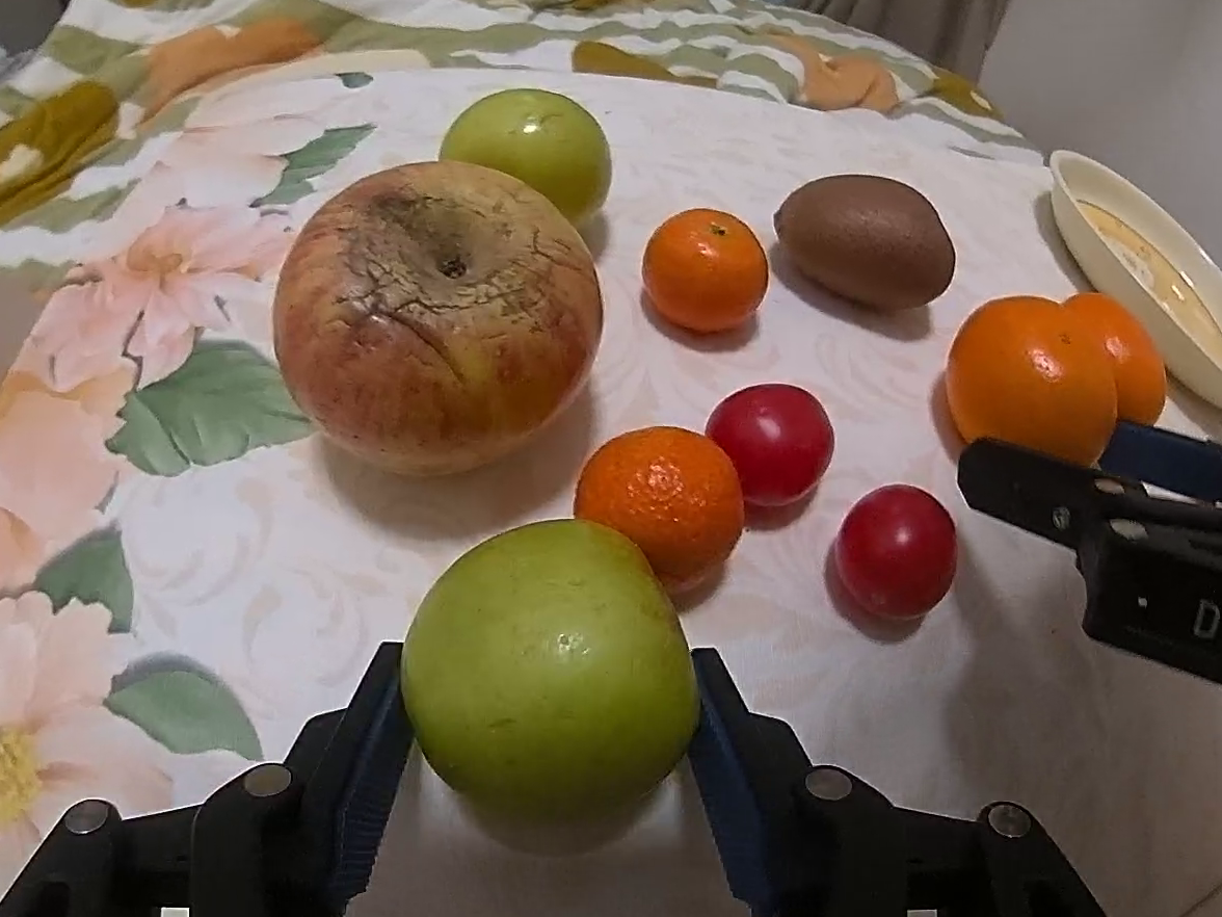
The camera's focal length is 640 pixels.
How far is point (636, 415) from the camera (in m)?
0.169
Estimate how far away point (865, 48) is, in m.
0.840
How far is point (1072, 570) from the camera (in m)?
0.151
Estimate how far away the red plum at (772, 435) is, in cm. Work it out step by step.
Physical span ≈ 3.0 cm
Opposite edges: (747, 388), (806, 499)
Apparent span = √((806 − 747)² + (499 − 388)²) = 126 px
Distance = focal length × physical span ÷ apparent span = 640 × 3.0 ÷ 126 = 15.2 cm
